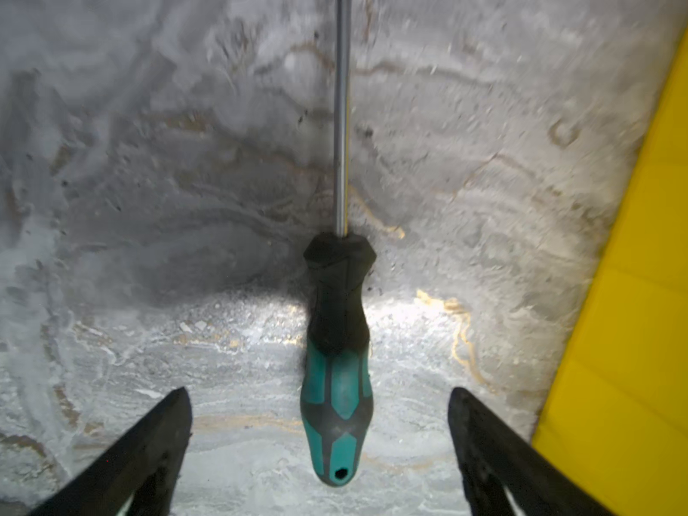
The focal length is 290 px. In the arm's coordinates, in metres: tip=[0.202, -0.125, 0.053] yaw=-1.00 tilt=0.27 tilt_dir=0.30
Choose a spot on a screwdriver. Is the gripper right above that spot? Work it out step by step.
Screwdriver: at (338, 357)
Where the gripper would land: (318, 375)
Offset right in the picture ≈ 0.008 m
Offset up in the picture ≈ 0.007 m
Picture right, in the arm's axes = (cos(yaw), sin(yaw)) = (cos(-1.00), sin(-1.00)) = (0.540, -0.841)
Picture up, in the arm's axes = (-sin(yaw), cos(yaw)) = (0.841, 0.540)
Move = offset right × picture right + offset up × picture up = 0.008 × (0.540, -0.841) + 0.007 × (0.841, 0.540) = (0.010, -0.003) m
Target = tip + move = (0.202, -0.125) + (0.010, -0.003) = (0.212, -0.128) m
Distance to move = √(0.010² + (-0.003)²) = 0.010 m
Lined up (within 0.02 m)? 0.010 < 0.02, so yes
